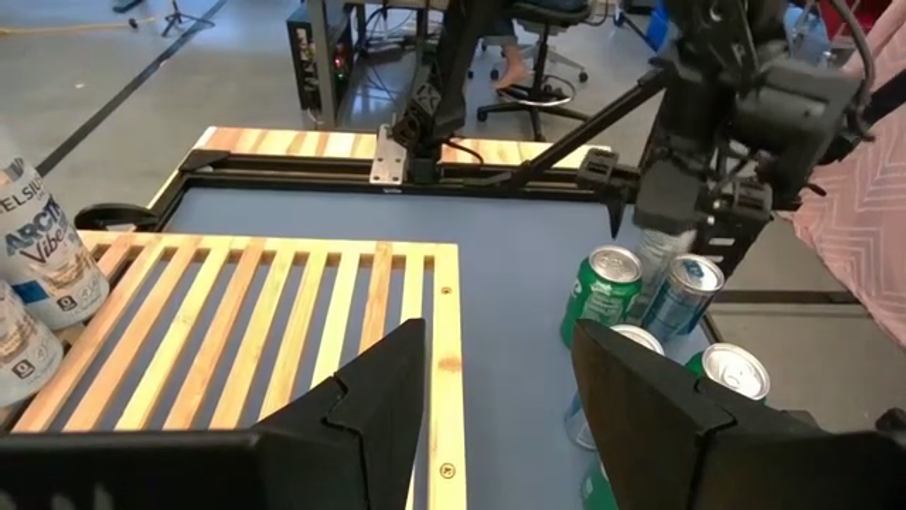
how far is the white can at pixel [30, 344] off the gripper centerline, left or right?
Something like 26.2 centimetres to the left.
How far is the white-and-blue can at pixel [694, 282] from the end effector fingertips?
40.6 centimetres in a straight line.
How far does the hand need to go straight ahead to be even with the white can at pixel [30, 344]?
Something like 13.6 centimetres.
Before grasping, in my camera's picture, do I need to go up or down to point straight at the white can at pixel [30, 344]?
Down, toward the white can at pixel [30, 344].
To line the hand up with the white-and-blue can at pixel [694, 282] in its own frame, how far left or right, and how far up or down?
Shift 22.2 centimetres to the right and 11.9 centimetres down.
